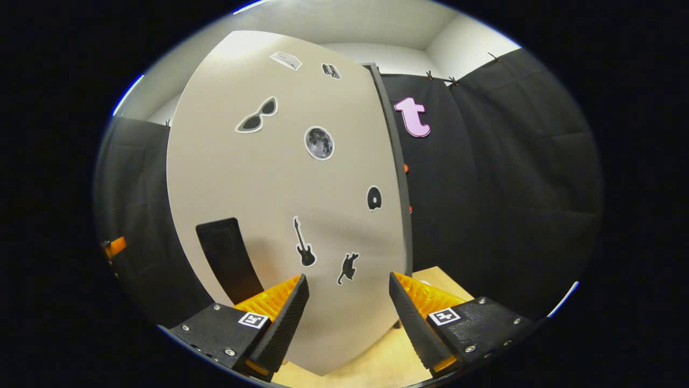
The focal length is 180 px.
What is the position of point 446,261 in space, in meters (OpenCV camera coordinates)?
(0.225, 0.161, 0.314)

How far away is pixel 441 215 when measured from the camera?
30.7cm

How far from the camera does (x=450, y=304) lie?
6.9 cm

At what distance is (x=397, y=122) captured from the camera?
0.29 metres

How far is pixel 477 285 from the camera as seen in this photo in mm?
288

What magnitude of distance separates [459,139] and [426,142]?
0.305ft

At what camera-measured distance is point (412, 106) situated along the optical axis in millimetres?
288

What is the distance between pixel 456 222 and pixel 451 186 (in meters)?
0.09

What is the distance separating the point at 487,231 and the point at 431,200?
0.577 feet

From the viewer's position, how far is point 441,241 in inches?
12.24

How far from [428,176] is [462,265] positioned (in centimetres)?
26.6

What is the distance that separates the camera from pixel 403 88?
0.28m

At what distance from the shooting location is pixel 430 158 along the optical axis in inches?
11.76

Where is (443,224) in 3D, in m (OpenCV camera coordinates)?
(0.199, 0.062, 0.309)
